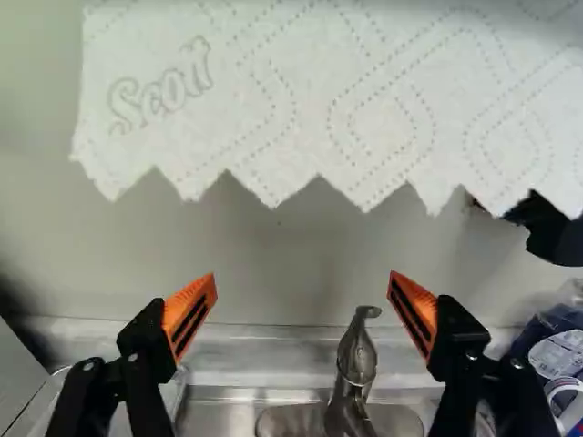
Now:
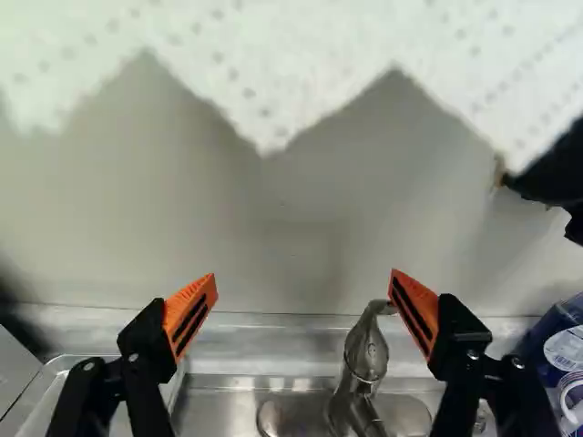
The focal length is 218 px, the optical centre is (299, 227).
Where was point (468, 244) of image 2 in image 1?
[448, 258]
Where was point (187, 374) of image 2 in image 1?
[188, 386]
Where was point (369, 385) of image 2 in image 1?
[360, 388]
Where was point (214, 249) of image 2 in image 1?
[218, 263]
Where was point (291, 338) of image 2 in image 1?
[287, 349]
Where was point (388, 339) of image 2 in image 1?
[378, 347]
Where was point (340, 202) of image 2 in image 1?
[331, 221]
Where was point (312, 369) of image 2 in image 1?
[308, 380]
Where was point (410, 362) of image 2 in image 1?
[403, 374]
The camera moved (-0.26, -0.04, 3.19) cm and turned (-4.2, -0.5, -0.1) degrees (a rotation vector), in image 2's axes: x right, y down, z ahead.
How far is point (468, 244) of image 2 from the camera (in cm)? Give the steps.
In image 1: (448, 258)
Lens distortion: small
Without the rotation = (448, 258) rotated by (4.2, 0.5, 0.1) degrees = (450, 242)
Parallax in x = 450 - 468 = -18 px
Pixels from centre = 450 - 299 = 151 px
Depth = (focal length × move right - pixels from centre × move ahead) / parallax = (218 × (-0.26) - 151 × 3.19) / (-18) = (-56.68 - 481.69) / (-18) = -538.37 / (-18) = 29.9 cm
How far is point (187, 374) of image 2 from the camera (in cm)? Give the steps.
In image 1: (188, 386)
Lens distortion: small
Without the rotation = (188, 386) rotated by (4.2, 0.5, 0.1) degrees = (195, 362)
Parallax in y = 362 - 374 = -12 px
Pixels from centre = 362 - 227 = 135 px
Depth = (focal length × move down - pixels from centre × move ahead) / parallax = (218 × (-0.04) - 135 × 3.19) / (-12) = (-8.72 - 430.65) / (-12) = -439.37 / (-12) = 36.6 cm
